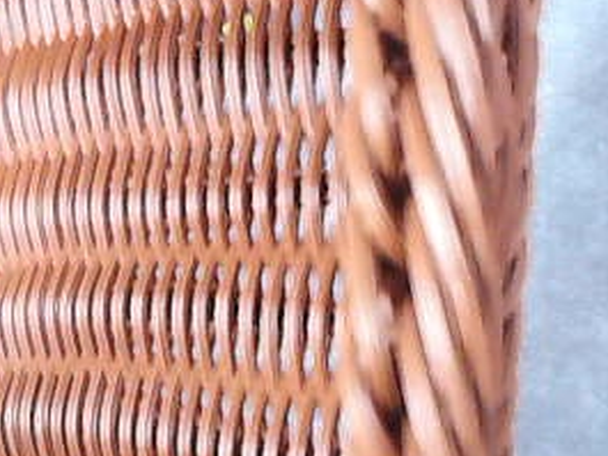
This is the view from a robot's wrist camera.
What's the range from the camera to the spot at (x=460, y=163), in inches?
About 3.6 inches

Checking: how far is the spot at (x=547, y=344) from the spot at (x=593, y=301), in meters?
About 0.024 meters

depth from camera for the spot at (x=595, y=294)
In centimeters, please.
About 37.7 centimeters

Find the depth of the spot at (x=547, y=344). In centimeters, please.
About 37.8 centimeters

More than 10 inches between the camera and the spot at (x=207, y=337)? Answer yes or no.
No

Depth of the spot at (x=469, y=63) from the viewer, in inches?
About 3.6 inches

